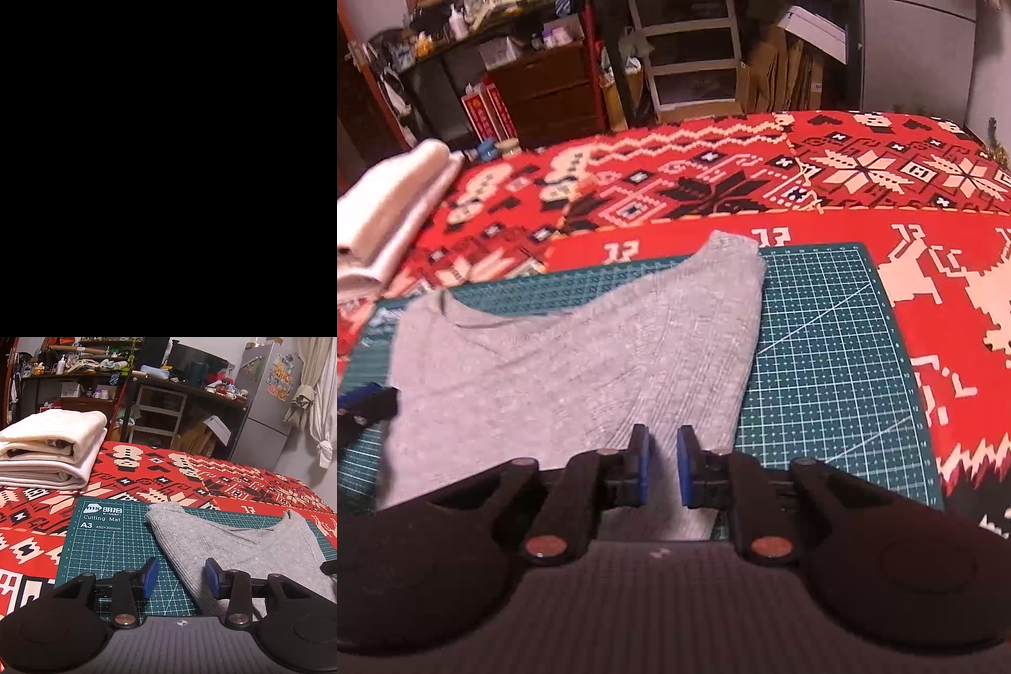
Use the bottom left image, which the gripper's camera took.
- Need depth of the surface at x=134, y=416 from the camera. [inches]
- ~63 inches
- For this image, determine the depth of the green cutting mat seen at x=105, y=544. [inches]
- ~7 inches
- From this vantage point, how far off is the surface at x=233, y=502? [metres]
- ~0.33 metres
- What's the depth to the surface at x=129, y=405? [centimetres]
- ~140 centimetres
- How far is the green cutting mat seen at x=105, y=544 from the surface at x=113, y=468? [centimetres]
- ~18 centimetres
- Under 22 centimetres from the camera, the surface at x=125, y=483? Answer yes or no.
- no
